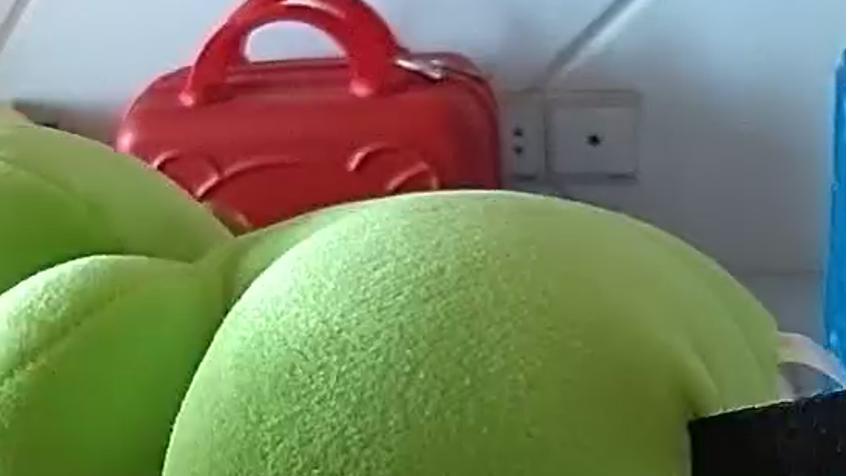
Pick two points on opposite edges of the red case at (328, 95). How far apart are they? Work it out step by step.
Real size ≈ 27.0 cm
Endpoints: (117, 132), (477, 69)
Apparent size = √((477 − 117)² + (132 − 69)²) = 365 px
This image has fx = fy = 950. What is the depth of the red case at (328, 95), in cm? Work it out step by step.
Distance from the camera = focal length × real size ÷ apparent size = 950 × 27.0 ÷ 365 = 70.3 cm
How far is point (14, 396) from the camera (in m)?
0.106
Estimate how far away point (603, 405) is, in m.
0.092
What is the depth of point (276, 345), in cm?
9.8
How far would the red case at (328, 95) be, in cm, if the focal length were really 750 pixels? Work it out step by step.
Distance from the camera = focal length × real size ÷ apparent size = 750 × 27.0 ÷ 365 = 55.5 cm
